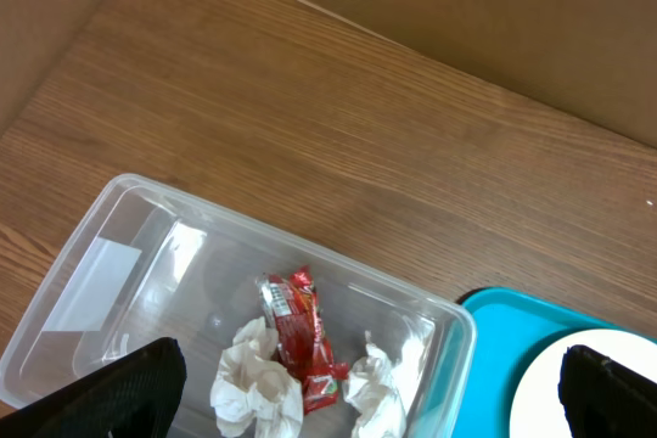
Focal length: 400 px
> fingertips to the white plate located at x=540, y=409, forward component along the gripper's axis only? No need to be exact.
18 cm
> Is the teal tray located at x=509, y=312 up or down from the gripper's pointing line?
Down
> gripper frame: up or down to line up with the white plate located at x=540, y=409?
Down
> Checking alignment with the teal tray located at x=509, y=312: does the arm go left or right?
Right
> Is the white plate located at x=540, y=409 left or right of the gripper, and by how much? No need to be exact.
16 cm right
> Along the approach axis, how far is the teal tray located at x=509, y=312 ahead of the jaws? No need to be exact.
24 cm
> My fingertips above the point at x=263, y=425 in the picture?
Yes
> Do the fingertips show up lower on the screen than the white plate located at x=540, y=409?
No
